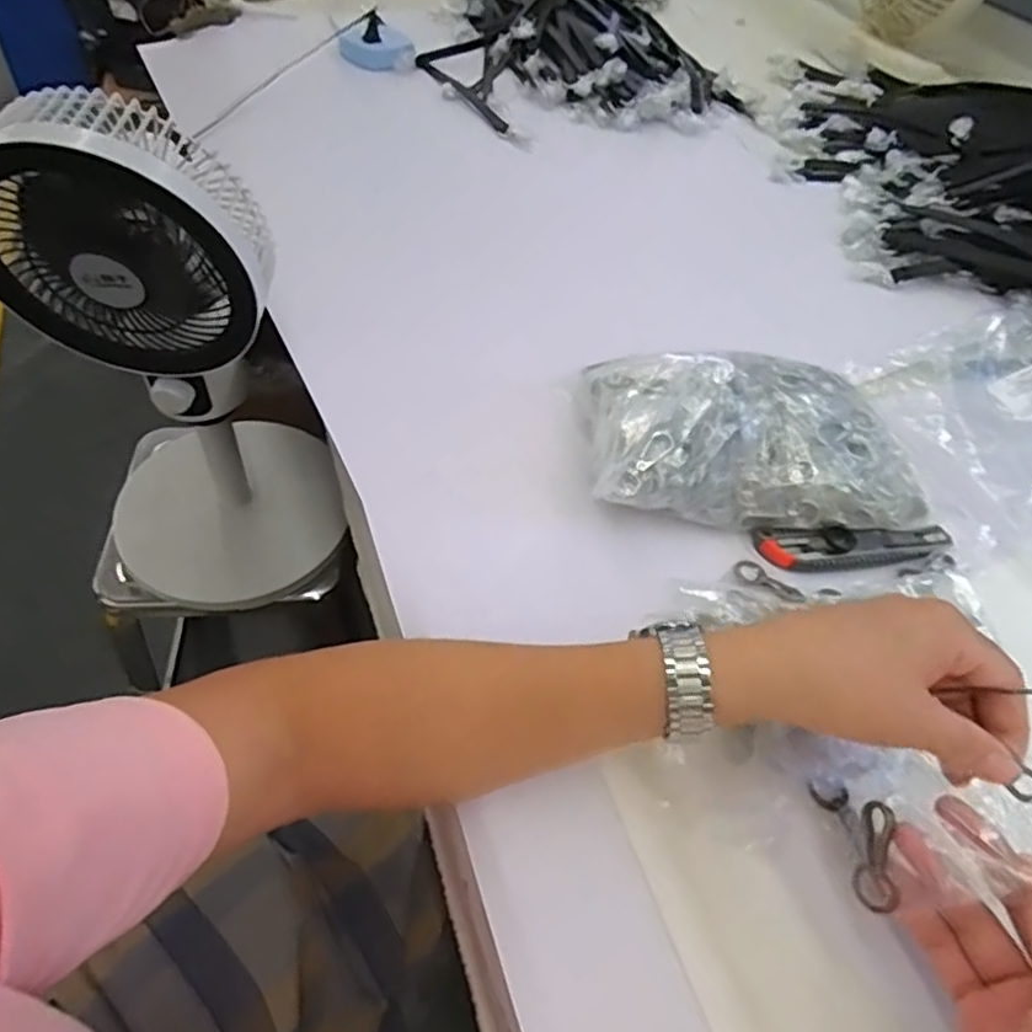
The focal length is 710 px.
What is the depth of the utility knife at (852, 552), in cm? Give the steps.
Edge pixels: (757, 553), (952, 542)
Physical span across the view: about 14.4 cm
Span in the image = sqrt((952 - 757)^2 + (553 - 542)^2) = 195 px
Distance = focal length * physical span / span in the image = 710 * 14.4 / 195 = 52.4 cm
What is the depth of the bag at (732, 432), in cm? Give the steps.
Edge pixels: (584, 447), (899, 447)
Physical span across the view: about 24.2 cm
Span in the image = 899 - 584 = 315 px
Distance = focal length * physical span / span in the image = 710 * 24.2 / 315 = 54.5 cm
